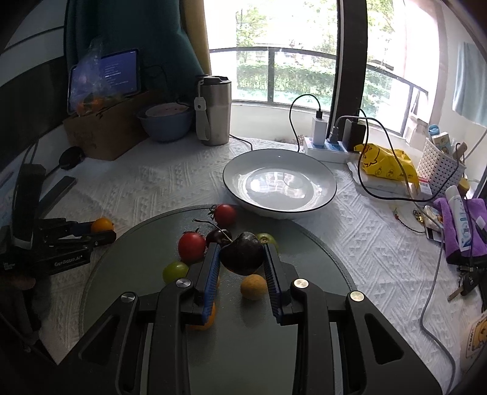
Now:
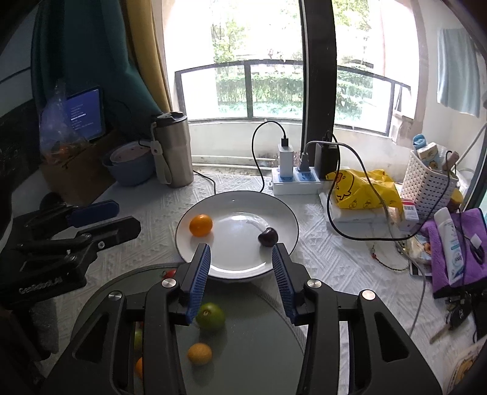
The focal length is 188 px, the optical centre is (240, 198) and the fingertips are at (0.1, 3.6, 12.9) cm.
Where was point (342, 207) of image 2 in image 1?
[368, 173]
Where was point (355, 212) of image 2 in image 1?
[380, 180]
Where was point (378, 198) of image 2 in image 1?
[400, 168]
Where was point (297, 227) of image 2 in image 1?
[334, 182]
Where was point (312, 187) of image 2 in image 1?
[341, 157]
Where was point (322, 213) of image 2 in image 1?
[350, 177]
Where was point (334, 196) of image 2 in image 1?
[361, 163]
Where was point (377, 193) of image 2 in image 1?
[399, 163]
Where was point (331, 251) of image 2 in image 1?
[361, 207]
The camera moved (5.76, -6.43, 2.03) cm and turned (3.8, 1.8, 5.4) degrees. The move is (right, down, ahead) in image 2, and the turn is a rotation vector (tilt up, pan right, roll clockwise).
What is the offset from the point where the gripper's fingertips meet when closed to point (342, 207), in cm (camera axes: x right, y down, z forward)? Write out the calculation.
In image 1: (368, 173)
Lens distortion: too large to triangulate
Estimated depth ≈ 27.6 cm
Right of the camera ≈ 16.6 cm
Down from the camera ≈ 1.5 cm
Offset = (right, down, depth) - fingertips = (16.6, 1.5, 27.6) - (0.1, 3.6, 12.9) = (16.5, -2.1, 14.7) cm
Between the fingers? no
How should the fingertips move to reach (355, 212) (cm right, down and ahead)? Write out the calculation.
In image 1: (380, 180)
Lens distortion: too large to triangulate
Estimated depth ≈ 27.2 cm
Right of the camera ≈ 19.3 cm
Down from the camera ≈ 2.4 cm
Offset = (right, down, depth) - fingertips = (19.3, 2.4, 27.2) - (0.1, 3.6, 12.9) = (19.2, -1.2, 14.3) cm
Between the fingers? no
